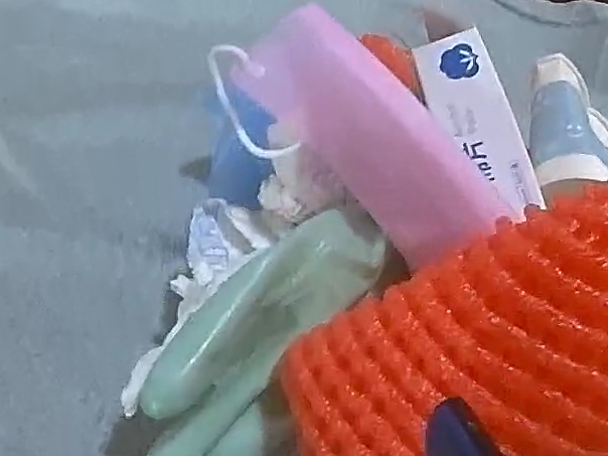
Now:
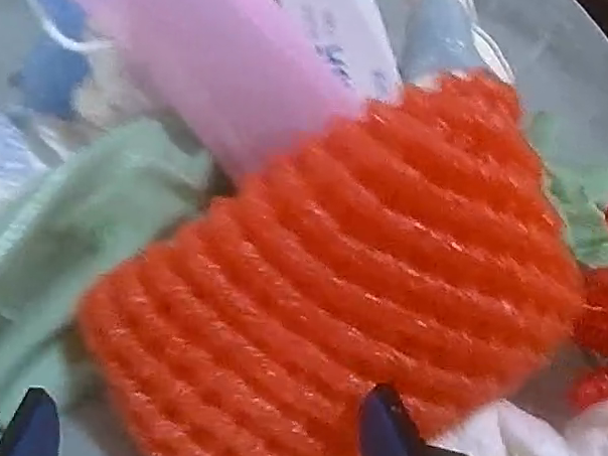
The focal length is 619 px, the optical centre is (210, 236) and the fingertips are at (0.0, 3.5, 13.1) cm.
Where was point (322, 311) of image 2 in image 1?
[464, 374]
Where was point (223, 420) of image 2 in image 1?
out of view
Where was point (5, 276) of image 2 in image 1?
[223, 344]
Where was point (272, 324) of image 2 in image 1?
[423, 382]
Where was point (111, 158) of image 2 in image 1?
[304, 245]
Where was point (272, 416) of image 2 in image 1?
out of view
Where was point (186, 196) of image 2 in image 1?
[366, 275]
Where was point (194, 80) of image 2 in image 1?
[367, 179]
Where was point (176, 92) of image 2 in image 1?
[352, 188]
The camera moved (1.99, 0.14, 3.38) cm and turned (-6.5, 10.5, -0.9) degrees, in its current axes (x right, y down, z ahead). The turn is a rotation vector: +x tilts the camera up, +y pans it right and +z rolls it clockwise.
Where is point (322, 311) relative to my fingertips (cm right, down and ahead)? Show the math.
In image 1: (464, 374)
Lens distortion: too large to triangulate
Estimated depth ≈ 11.5 cm
Right of the camera = (x - centre x) * depth / focal length = (322 - 210) * 11.5 / 619 = 2.1 cm
Down from the camera = (y - centre y) * depth / focal length = (311 - 236) * 11.5 / 619 = 1.4 cm
Offset = (right, down, depth) - fingertips = (2.1, 1.4, 11.5) - (0.0, 3.5, 13.1) = (2.1, -2.1, -1.6) cm
Between the fingers? no
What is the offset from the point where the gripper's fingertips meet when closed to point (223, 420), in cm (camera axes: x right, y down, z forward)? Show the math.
In image 1: out of view, so can't triangulate
Estimated depth ≈ 12.2 cm
Right of the camera = (x - centre x) * depth / focal length = (223 - 210) * 12.2 / 619 = 0.3 cm
Down from the camera = (y - centre y) * depth / focal length = (420 - 236) * 12.2 / 619 = 3.6 cm
Offset = (right, down, depth) - fingertips = (0.3, 3.6, 12.2) - (0.0, 3.5, 13.1) = (0.3, 0.1, -0.9) cm
Between the fingers? yes
